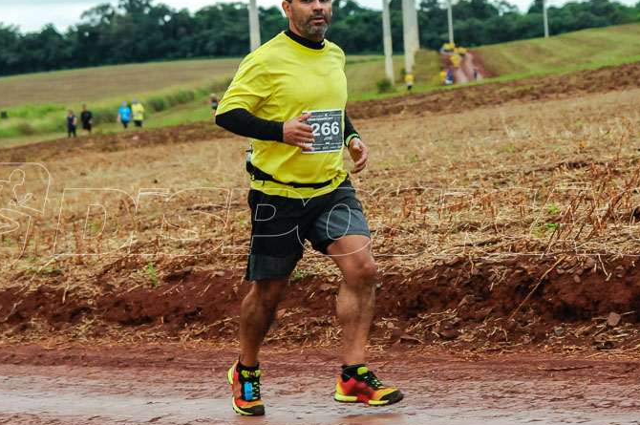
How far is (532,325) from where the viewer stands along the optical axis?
6.94m

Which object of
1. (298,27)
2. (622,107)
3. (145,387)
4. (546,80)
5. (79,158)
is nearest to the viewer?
(298,27)

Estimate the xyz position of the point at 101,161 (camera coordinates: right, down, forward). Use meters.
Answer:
(-5.59, -1.30, 24.62)

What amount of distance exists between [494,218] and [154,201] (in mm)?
6049

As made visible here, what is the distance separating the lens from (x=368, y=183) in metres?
11.9

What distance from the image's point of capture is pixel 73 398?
625cm

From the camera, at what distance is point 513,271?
741cm

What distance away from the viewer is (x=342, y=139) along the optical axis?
5.49 metres

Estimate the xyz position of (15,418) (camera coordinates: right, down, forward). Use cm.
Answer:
(-182, 123, 578)

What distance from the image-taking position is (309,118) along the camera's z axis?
17.2 feet

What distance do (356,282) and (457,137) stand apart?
40.5ft

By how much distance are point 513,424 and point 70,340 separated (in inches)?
186

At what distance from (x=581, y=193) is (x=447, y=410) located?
14.0 feet

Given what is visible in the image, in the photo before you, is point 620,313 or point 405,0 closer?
point 620,313

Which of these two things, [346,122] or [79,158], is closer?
[346,122]

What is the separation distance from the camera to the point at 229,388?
20.6 ft

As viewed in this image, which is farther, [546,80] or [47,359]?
[546,80]

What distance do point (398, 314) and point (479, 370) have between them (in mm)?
1415

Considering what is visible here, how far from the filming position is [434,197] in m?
10.1

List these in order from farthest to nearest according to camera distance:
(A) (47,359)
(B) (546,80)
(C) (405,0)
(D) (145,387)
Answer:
(C) (405,0) > (B) (546,80) > (A) (47,359) > (D) (145,387)

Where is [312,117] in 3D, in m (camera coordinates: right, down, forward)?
(-0.04, -0.52, 5.29)

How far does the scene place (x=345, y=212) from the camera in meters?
5.37

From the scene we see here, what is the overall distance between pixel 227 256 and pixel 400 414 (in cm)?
418
